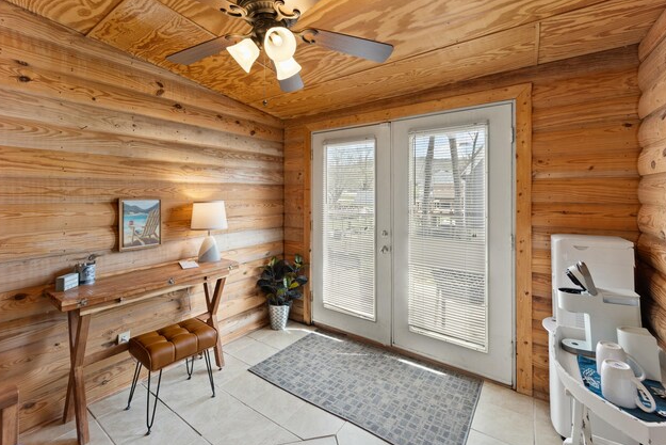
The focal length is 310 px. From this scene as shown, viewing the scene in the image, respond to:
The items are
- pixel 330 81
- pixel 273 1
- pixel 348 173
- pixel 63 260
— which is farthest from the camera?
pixel 348 173

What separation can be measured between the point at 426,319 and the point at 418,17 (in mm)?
2301

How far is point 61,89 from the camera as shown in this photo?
2.07 metres

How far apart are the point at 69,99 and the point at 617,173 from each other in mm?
3676

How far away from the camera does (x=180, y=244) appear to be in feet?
9.20

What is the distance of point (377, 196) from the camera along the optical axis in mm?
3014

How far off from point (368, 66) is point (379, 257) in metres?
1.68

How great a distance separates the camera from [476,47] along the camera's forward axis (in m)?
2.05

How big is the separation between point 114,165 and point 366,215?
7.10ft

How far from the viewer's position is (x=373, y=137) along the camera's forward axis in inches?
119

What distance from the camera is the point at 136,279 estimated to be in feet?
7.46

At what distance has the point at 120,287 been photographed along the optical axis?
2.07 meters

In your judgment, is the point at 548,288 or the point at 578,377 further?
the point at 548,288

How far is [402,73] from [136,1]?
1.80 m

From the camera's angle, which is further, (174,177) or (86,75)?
(174,177)

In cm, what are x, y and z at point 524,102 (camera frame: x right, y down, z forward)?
(141, -88, 228)

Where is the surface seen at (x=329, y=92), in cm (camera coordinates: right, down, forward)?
(-3, -119, 285)

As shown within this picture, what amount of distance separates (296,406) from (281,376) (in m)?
0.39

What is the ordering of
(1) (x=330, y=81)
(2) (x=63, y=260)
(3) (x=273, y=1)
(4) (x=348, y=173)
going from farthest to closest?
(4) (x=348, y=173) → (1) (x=330, y=81) → (2) (x=63, y=260) → (3) (x=273, y=1)

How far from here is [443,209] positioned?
2.63m

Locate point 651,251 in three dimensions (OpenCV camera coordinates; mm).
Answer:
(1803, 163, 1764)

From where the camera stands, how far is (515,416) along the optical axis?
212 cm

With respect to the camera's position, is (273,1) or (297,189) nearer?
(273,1)
